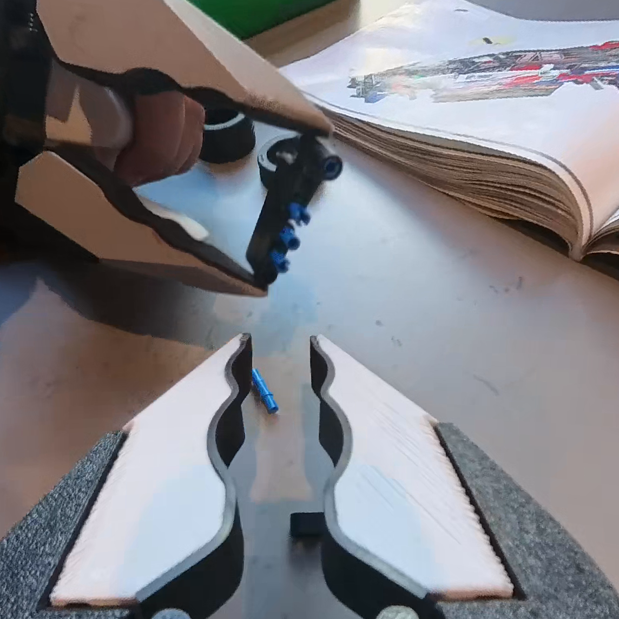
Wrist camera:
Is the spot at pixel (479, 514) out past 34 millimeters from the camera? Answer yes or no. Yes.
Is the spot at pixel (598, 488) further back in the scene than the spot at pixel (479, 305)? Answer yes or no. No.
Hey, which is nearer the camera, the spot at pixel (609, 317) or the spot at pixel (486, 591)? The closer one is the spot at pixel (486, 591).
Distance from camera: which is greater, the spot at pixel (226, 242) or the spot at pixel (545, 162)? I think the spot at pixel (226, 242).
